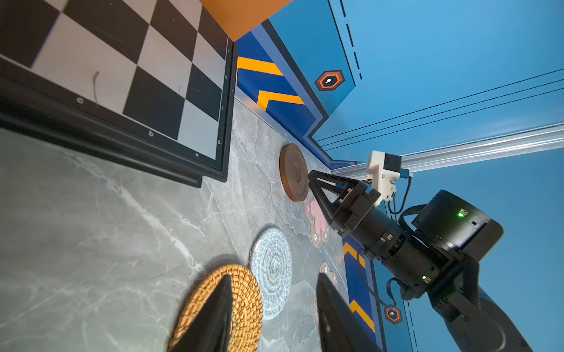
The point at [243, 222] has a depth from the camera of 9.7 in.
Measured from the camera, the point at [184, 257] is 6.8 in away.
The straight-line distance between the point at [164, 210] and the point at [69, 298] is 2.7 in.
As far as I can tell, the point at [40, 26] is 3.7 in from the camera.
Between the point at [255, 24] and the point at [142, 55], the nearer to the camera turns out to be the point at [142, 55].
